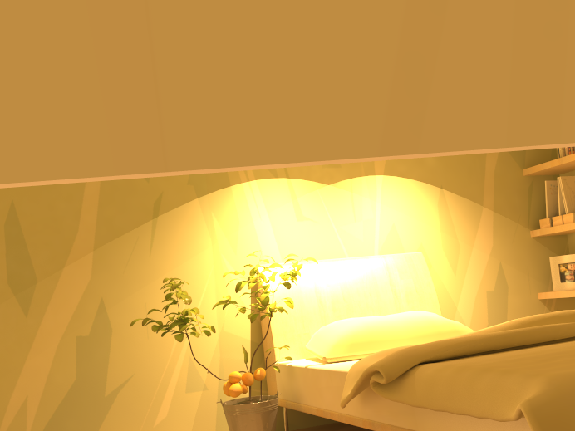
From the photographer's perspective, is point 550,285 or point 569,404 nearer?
point 569,404

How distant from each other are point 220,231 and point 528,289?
6.64 feet

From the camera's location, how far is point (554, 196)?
4.57 metres

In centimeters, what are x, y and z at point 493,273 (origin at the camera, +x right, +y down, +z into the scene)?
(128, 36, 450)

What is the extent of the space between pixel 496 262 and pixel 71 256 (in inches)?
98.7

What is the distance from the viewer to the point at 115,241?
3718 mm

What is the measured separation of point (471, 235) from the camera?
4478mm

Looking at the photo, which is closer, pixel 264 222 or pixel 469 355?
pixel 469 355

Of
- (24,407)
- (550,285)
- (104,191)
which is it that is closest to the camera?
(24,407)

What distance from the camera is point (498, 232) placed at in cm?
456

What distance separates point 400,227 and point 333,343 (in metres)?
1.16

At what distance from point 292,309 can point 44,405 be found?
1269 millimetres

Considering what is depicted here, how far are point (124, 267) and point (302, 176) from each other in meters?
1.10

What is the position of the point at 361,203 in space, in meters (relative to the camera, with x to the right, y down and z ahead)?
(0.42, -0.07, 4.24)

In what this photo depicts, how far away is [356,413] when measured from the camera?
284 cm

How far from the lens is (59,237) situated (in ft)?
11.9

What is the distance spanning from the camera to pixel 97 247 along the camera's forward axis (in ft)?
12.1

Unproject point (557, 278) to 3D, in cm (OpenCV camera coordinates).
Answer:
(169, 39, 450)

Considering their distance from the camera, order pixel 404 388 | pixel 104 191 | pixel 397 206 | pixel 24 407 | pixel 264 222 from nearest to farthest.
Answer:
pixel 404 388, pixel 24 407, pixel 104 191, pixel 264 222, pixel 397 206

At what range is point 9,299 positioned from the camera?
11.5ft

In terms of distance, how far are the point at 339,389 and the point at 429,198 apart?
177 cm

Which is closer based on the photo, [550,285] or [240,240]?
[240,240]

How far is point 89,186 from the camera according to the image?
3.71 meters
